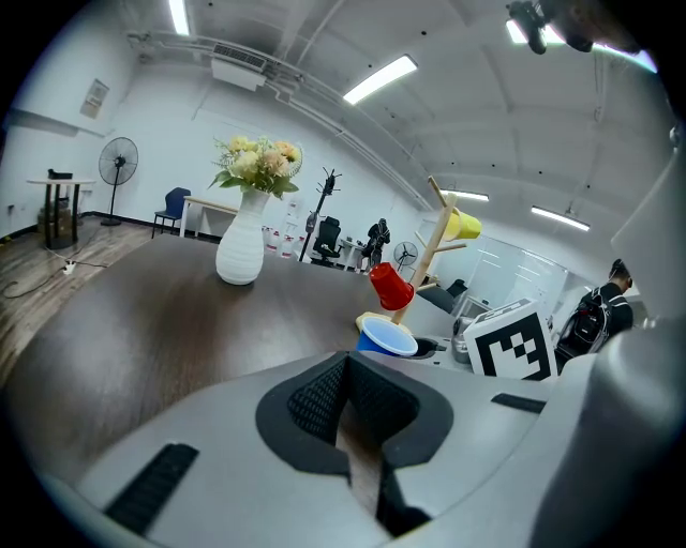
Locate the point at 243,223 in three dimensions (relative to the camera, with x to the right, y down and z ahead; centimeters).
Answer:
(-19.5, -9.6, 27.8)

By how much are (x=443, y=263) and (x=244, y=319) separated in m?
4.937

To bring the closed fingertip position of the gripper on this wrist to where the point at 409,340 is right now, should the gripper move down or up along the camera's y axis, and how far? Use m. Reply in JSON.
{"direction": "down", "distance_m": 0.033}

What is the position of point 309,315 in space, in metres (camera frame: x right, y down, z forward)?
(-0.071, 0.087, 0.316)

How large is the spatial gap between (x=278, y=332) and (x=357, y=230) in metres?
3.957

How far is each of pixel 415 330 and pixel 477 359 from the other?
14.76 inches

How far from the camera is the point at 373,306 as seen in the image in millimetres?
484

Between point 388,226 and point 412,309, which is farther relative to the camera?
point 388,226

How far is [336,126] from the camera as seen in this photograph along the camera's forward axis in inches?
90.42

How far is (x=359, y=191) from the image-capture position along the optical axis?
11.865 ft

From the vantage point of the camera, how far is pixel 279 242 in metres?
2.768

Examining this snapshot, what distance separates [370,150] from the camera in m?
2.783

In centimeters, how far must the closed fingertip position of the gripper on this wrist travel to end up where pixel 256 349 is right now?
15.4

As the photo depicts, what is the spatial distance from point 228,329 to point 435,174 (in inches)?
200.41

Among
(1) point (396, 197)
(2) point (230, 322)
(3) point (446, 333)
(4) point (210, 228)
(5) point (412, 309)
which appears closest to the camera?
(2) point (230, 322)

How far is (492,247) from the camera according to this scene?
3.215 metres

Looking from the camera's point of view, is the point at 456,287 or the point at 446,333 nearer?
the point at 446,333

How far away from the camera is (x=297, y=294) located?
377 millimetres

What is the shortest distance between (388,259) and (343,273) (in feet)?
14.368

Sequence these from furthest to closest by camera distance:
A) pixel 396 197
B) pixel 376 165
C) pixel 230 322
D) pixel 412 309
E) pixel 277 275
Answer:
pixel 396 197, pixel 376 165, pixel 412 309, pixel 277 275, pixel 230 322

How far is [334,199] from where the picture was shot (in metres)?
3.397

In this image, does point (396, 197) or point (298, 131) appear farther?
point (396, 197)

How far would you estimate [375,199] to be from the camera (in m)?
3.937

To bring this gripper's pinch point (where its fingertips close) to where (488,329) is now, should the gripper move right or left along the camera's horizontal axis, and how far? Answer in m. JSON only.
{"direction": "right", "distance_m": 0.093}

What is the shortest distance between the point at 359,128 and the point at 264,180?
12.832 feet

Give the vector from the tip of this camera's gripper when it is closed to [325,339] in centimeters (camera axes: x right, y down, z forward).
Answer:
(-4.0, 6.2, 15.2)

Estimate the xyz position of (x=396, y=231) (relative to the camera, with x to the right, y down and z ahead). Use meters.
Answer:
(1.570, -1.239, 4.716)
